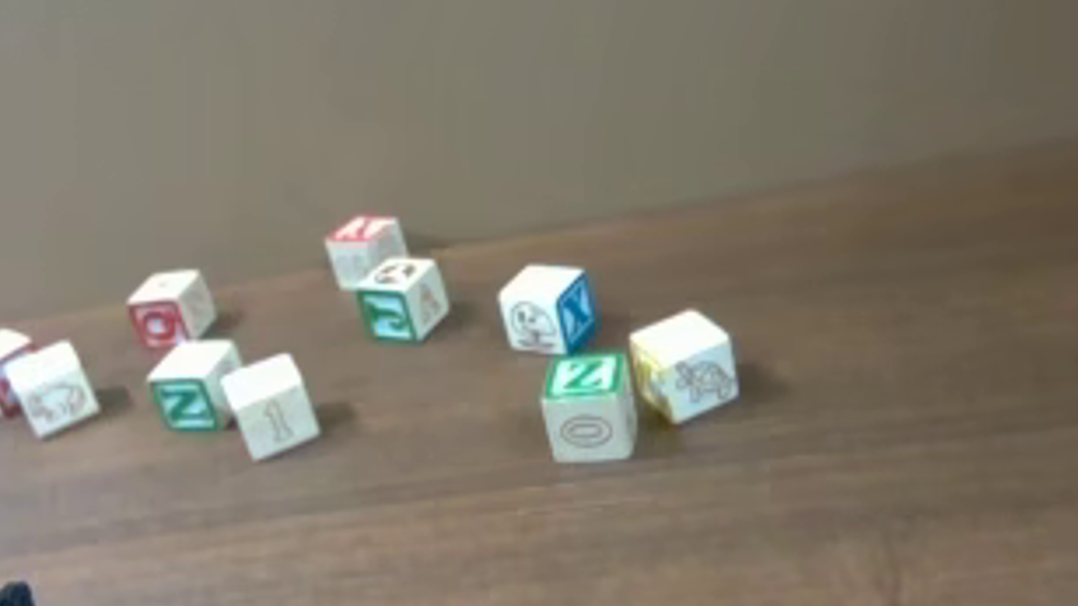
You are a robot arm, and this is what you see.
Input: Set the gripper width for the green-faced cube at column 589, row 411: how wide is it?
Output: 0.035 m
Input: Let me know the depth of the green-faced cube at column 589, row 411.
Output: 0.431 m
